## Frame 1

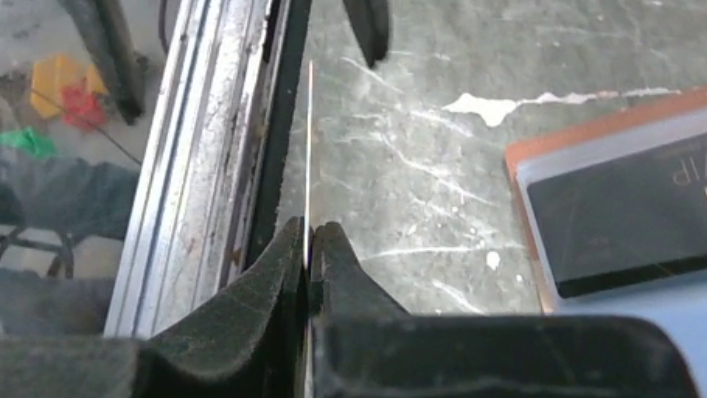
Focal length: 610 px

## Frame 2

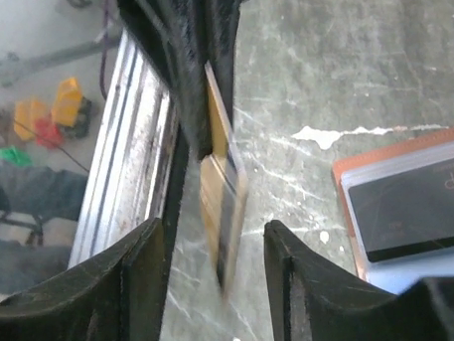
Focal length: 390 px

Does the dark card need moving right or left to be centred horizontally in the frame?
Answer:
Left
